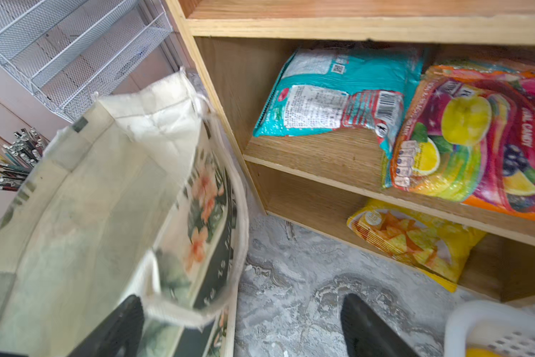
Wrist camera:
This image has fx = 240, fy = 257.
Q: If the camera were level and pointing due south, would the basket at [510, 334] be toward the east or west?
A: west
Q: If you stood where the camera is, facing the same way, which way, left or right, would you turn your head to look straight at the basket at [510, 334]?
A: right
